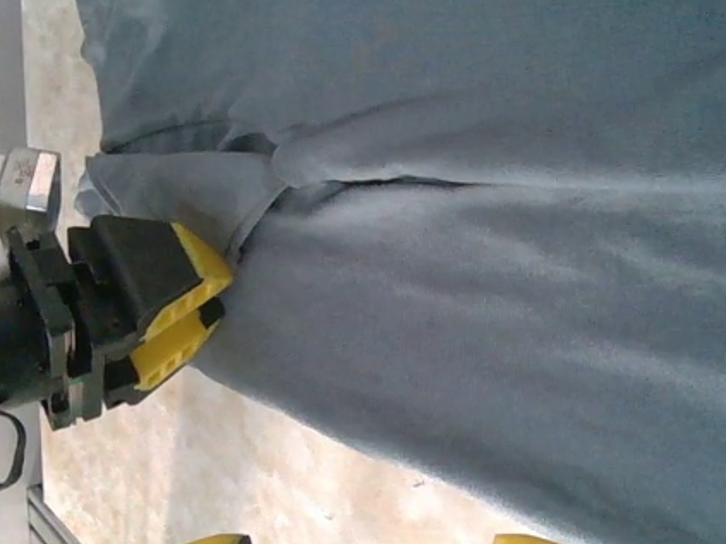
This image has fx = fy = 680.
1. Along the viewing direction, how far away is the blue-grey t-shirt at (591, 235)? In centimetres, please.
21.3 cm
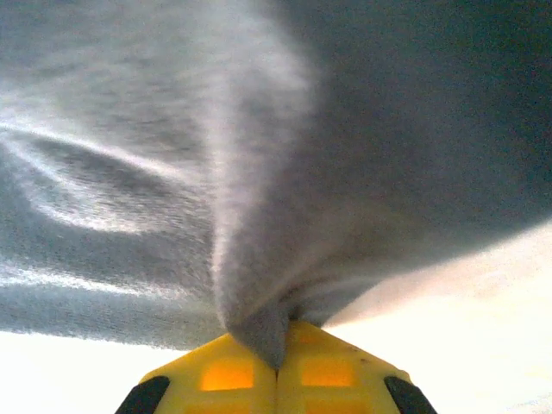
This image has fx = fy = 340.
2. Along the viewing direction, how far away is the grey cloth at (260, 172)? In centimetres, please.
6.6 cm
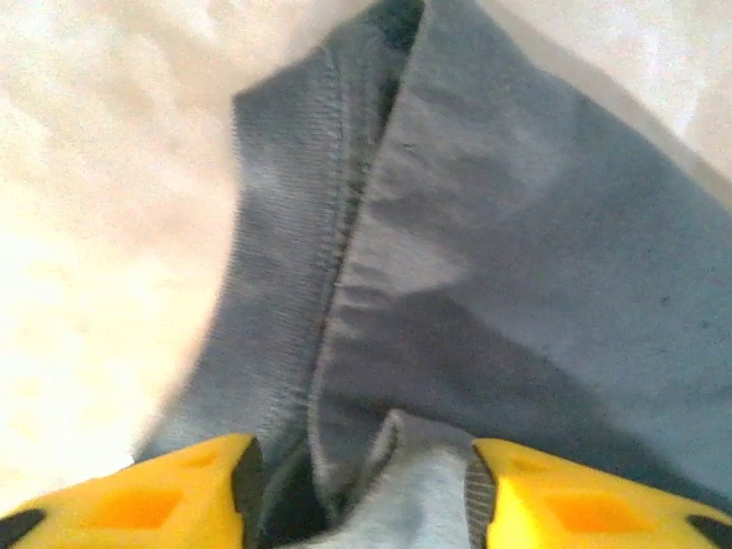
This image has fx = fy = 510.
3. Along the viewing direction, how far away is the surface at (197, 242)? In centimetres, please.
12.5 cm
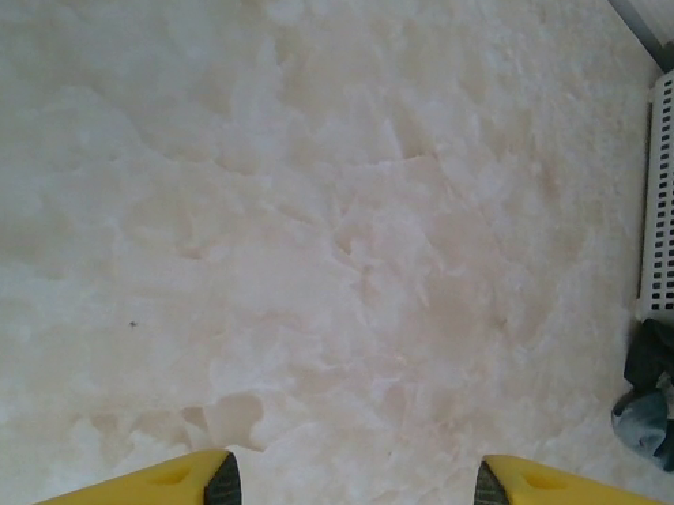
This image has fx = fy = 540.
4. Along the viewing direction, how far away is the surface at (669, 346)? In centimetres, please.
47.4 cm
